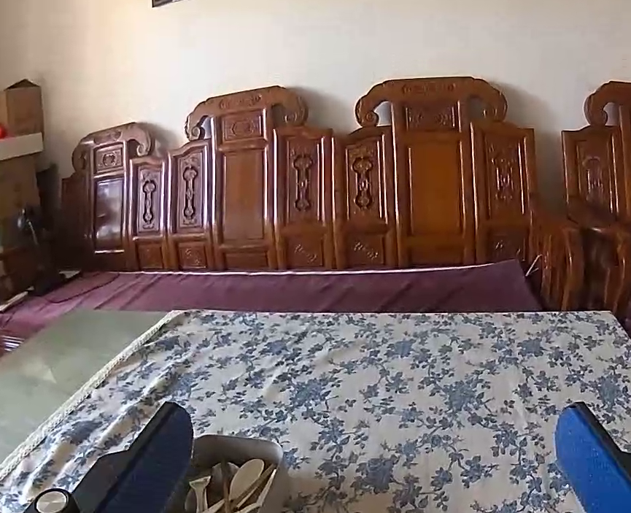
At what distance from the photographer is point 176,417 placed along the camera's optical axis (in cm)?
10.5

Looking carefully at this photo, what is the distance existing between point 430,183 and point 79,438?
1272 mm

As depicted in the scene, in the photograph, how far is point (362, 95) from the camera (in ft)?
5.069

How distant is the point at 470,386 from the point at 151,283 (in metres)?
1.353

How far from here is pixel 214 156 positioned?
171.6cm

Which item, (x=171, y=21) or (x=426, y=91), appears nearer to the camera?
(x=426, y=91)

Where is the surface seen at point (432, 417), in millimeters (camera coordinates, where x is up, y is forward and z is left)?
(-218, 566, -155)

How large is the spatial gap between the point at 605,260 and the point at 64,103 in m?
2.380

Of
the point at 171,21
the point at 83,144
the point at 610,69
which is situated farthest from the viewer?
the point at 83,144

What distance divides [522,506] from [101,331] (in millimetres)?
951

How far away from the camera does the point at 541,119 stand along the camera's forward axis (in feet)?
4.488

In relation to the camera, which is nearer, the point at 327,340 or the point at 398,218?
the point at 327,340

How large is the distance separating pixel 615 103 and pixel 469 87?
526 mm

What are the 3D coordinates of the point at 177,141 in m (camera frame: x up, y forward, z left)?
(0.490, 1.812, 0.593)

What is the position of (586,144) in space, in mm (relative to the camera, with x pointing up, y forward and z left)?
(396, 1291, -903)

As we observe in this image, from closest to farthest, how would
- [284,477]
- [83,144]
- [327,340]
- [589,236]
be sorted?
[284,477], [327,340], [589,236], [83,144]

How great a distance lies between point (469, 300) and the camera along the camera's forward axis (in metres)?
1.159

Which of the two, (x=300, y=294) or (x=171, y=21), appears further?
(x=171, y=21)

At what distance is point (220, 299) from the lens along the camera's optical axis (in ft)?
4.631

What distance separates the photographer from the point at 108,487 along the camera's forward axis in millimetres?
77

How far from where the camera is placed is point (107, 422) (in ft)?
2.074

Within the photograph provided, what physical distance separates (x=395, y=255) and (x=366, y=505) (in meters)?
1.141

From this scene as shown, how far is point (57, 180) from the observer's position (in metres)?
2.045
